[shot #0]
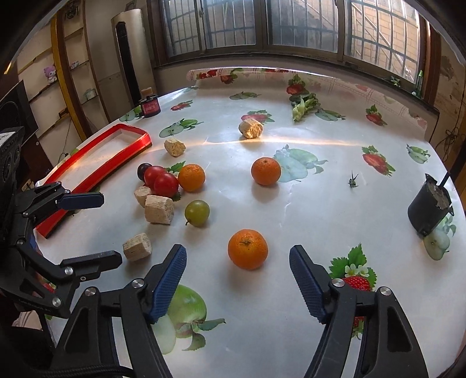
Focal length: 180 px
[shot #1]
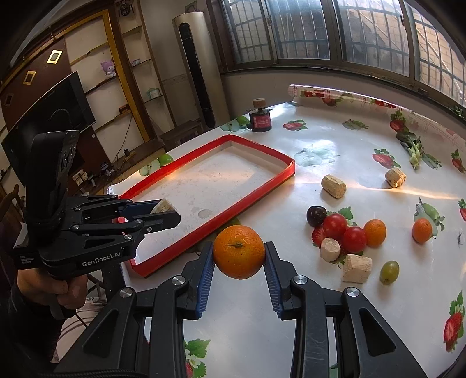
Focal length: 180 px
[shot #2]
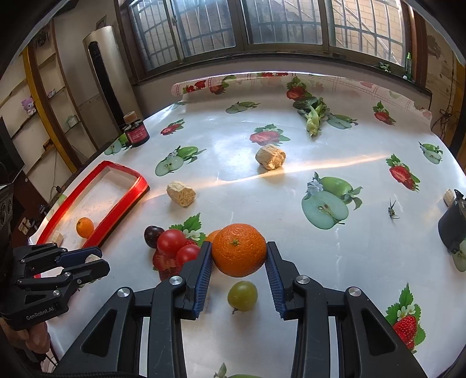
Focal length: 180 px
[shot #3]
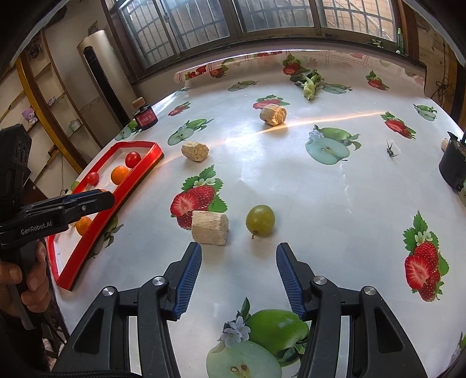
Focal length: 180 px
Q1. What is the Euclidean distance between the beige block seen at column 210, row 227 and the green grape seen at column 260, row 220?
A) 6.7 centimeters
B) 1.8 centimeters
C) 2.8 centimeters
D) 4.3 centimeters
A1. D

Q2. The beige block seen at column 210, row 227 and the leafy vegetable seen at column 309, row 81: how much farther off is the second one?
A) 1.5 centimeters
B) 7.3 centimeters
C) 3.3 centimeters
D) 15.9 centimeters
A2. D

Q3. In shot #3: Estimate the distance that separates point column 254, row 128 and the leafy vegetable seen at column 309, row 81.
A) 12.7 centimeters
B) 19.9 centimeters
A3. B

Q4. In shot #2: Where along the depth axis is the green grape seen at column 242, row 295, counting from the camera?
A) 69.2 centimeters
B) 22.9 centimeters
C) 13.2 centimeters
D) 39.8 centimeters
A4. C

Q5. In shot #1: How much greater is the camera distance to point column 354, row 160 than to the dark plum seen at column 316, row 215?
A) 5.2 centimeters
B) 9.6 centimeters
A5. B

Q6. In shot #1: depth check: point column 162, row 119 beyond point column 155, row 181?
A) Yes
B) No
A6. A

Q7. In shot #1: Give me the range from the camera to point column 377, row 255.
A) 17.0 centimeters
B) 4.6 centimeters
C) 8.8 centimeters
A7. A

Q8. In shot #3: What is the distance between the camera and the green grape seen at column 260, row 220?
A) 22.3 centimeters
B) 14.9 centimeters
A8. B

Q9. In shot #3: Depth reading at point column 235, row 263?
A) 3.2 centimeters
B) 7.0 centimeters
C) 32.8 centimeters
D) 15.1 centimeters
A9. D

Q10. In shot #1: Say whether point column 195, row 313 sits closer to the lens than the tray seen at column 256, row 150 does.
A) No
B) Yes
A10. B

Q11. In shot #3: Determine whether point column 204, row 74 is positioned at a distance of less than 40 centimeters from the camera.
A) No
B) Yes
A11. A

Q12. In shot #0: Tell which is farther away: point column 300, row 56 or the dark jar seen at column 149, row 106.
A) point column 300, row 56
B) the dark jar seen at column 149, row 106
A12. A

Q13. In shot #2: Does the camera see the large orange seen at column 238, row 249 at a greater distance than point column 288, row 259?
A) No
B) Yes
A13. A

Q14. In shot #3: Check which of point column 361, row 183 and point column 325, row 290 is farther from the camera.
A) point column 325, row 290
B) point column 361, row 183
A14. B

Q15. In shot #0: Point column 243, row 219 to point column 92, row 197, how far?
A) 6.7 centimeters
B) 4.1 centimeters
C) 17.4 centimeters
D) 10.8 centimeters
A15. C

